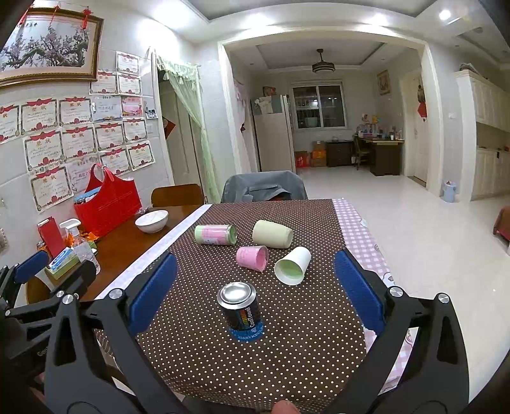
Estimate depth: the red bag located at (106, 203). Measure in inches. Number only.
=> 33.2
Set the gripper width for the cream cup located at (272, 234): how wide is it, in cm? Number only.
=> 7.5
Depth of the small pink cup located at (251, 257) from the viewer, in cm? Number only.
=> 47.3
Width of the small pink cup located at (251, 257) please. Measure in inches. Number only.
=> 2.4
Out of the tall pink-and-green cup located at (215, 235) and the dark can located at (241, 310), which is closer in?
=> dark can
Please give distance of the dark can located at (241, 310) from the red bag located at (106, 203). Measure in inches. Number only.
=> 38.8
